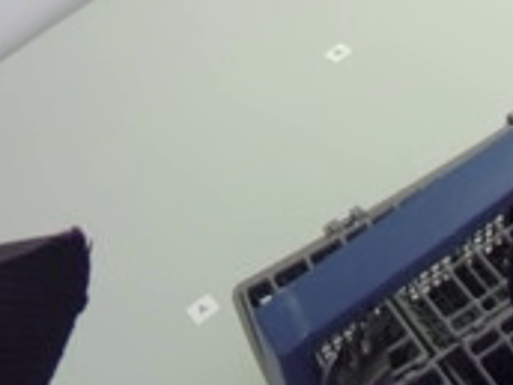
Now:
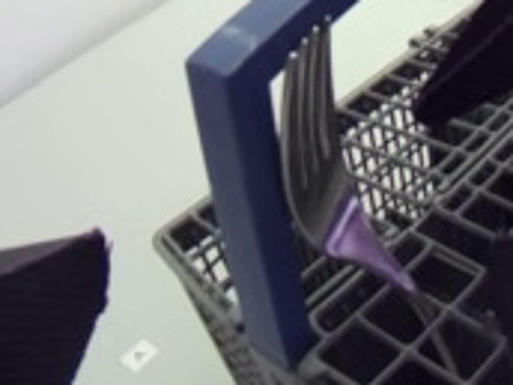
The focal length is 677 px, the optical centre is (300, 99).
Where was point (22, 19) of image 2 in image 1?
out of view
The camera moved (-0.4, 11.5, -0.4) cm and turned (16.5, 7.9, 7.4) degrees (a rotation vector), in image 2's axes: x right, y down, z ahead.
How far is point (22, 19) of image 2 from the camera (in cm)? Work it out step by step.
Match in image 1: out of view, so can't triangulate
Depth by eye ≈ 65.6 cm
